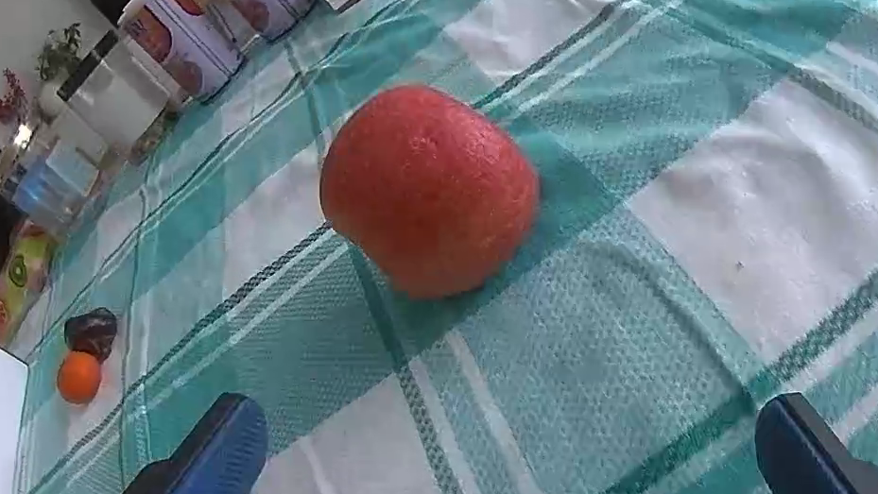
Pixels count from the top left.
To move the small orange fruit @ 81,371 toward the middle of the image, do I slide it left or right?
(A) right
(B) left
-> A
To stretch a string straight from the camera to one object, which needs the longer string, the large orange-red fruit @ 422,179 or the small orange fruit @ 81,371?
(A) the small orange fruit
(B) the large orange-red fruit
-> A
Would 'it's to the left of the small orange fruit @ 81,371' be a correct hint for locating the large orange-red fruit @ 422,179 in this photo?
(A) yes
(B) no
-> B
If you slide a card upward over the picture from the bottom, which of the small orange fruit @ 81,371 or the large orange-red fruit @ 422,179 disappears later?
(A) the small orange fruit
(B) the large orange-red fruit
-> B
